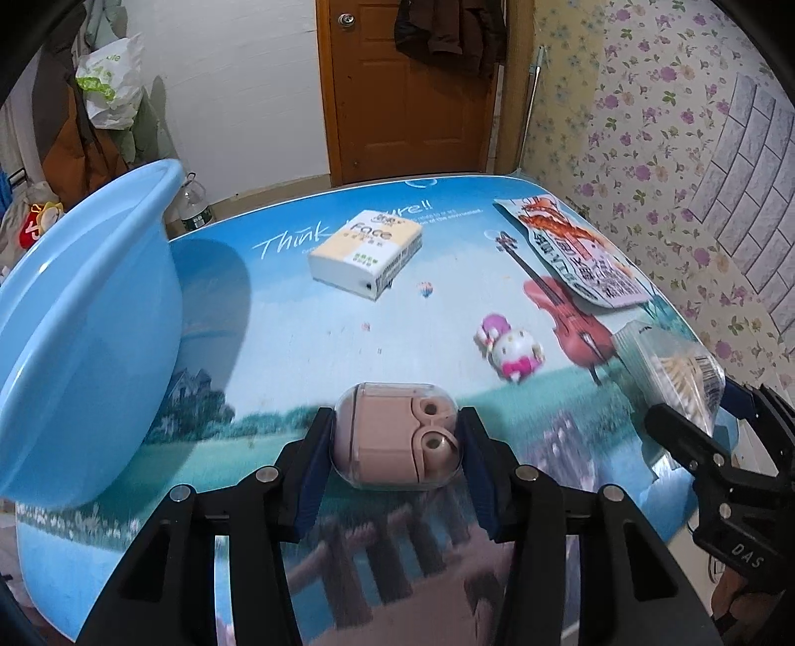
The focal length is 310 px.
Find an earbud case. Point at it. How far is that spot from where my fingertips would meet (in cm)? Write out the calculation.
Where the fingertips would meet: pixel (396, 416), depth: about 13.1 cm
Earbud case: pixel (395, 437), depth: about 9.6 cm
Forward = object depth - fingertip depth = 9.6 - 13.1 = -3.5 cm
Right of the fingertips: about 0.0 cm
Down from the fingertips: about -0.2 cm
Straight-line distance = sqrt(forward^2 + right^2 + down^2) = sqrt((-3.5)^2 + 0.0^2 + (-0.2)^2) = 3.5 cm
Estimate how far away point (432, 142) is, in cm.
136.0
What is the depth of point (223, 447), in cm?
11.7
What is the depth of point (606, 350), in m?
0.15
